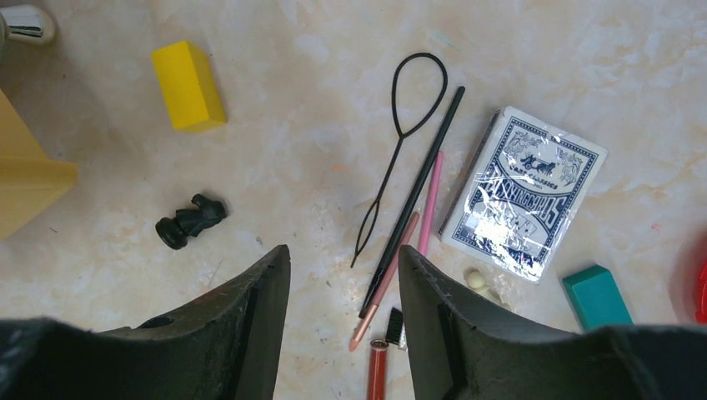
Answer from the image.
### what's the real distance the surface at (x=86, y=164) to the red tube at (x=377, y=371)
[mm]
252mm.

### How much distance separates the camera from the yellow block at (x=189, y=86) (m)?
0.219m.

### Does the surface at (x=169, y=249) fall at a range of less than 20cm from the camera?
No.

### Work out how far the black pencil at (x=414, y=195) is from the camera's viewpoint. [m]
0.234m.

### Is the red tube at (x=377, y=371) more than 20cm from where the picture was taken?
Yes.

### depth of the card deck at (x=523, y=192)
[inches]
8.4in.

